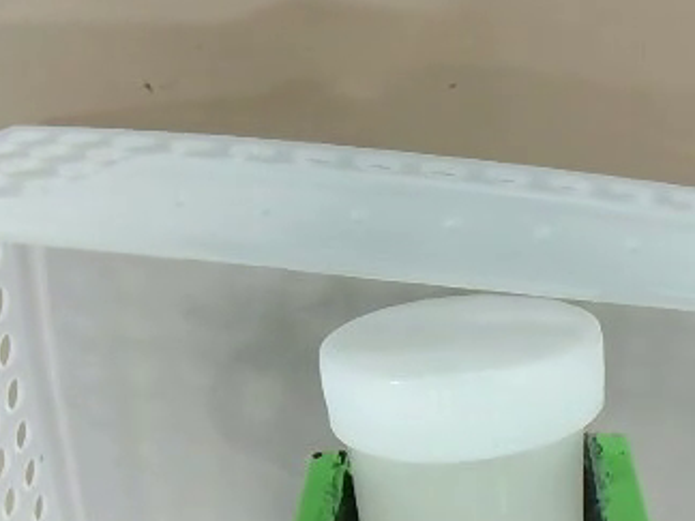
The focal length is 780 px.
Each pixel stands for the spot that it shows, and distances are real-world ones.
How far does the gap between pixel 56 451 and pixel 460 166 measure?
130 millimetres

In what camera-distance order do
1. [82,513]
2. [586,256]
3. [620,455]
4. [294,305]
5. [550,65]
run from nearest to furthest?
[586,256] → [620,455] → [550,65] → [294,305] → [82,513]

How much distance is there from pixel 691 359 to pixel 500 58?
0.08 meters

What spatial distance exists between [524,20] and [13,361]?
13.9 centimetres

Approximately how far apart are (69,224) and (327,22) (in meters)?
0.08

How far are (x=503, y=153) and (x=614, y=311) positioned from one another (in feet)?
0.15

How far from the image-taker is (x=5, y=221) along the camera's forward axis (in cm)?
9.1

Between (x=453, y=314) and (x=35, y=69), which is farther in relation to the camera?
(x=35, y=69)

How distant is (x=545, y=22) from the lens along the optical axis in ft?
0.48

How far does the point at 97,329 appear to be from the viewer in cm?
18.3

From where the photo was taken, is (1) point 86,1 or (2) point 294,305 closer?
(1) point 86,1

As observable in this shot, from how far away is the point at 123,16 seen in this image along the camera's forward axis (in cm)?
15.6

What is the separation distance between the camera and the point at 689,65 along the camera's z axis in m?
0.15

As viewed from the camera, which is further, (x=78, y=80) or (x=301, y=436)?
(x=301, y=436)

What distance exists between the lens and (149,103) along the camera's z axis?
0.532ft

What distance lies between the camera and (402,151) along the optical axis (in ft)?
0.53

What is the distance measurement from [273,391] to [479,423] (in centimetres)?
7.4

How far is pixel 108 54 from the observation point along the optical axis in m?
0.16

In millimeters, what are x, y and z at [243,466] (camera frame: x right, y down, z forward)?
(-28, 52, 195)

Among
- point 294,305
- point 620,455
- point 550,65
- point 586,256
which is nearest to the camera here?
point 586,256

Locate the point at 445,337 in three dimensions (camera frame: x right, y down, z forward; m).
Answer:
(0.016, 0.013, 0.129)

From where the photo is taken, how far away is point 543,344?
0.411ft

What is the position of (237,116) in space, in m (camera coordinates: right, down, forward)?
(-0.024, -0.030, 0.162)
